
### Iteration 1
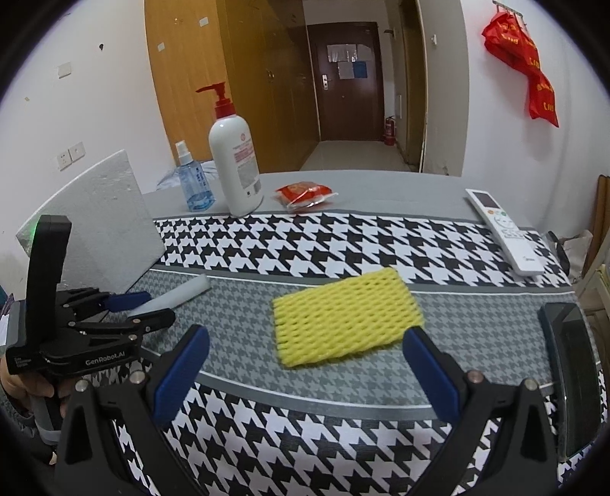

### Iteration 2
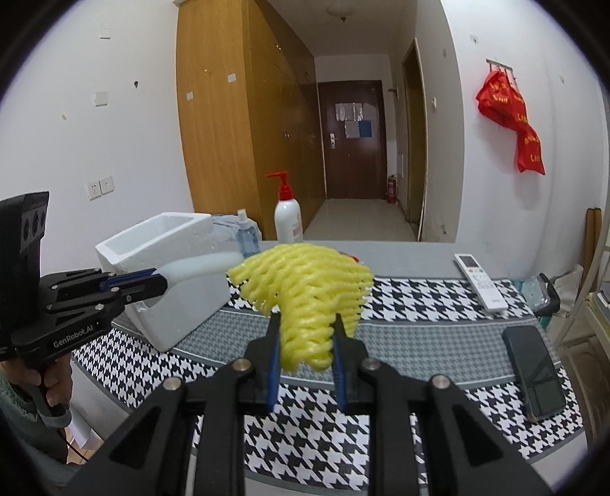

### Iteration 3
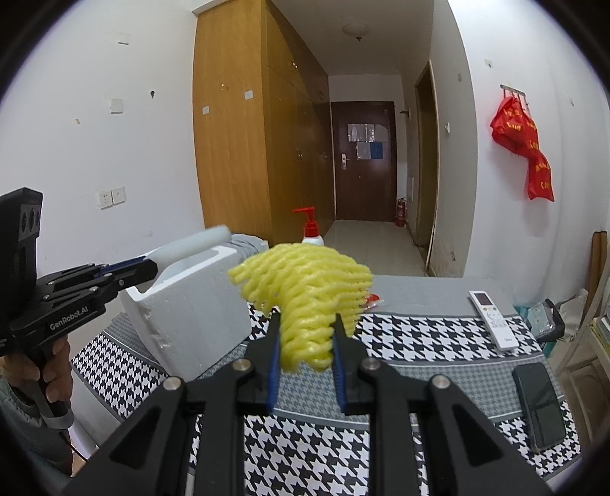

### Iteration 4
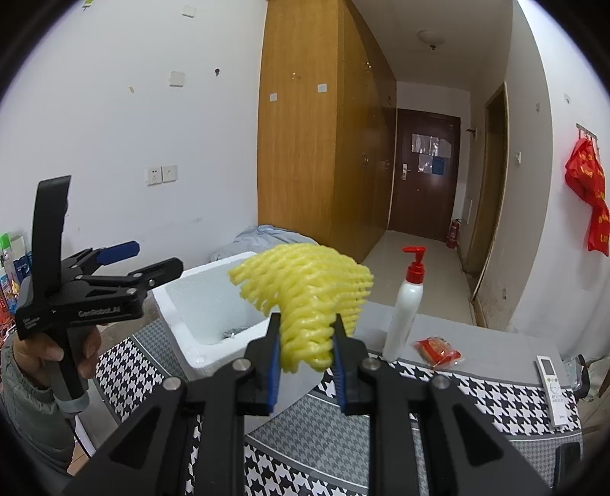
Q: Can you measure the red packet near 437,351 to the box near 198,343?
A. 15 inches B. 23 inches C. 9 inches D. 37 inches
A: A. 15 inches
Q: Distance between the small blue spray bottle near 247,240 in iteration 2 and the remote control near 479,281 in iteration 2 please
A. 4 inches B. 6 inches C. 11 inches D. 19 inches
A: D. 19 inches
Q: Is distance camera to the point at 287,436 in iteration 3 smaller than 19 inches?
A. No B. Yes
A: B. Yes
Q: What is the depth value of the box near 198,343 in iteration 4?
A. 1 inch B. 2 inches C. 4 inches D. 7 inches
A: D. 7 inches
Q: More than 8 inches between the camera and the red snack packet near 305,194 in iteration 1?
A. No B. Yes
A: B. Yes
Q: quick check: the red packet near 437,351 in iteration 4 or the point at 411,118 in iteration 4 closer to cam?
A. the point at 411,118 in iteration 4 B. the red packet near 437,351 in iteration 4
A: B. the red packet near 437,351 in iteration 4
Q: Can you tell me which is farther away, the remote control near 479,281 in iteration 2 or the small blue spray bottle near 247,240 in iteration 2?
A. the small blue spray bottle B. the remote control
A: A. the small blue spray bottle
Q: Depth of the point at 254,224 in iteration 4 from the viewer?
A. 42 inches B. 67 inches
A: B. 67 inches
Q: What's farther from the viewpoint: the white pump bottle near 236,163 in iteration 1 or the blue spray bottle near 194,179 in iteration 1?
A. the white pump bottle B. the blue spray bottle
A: B. the blue spray bottle
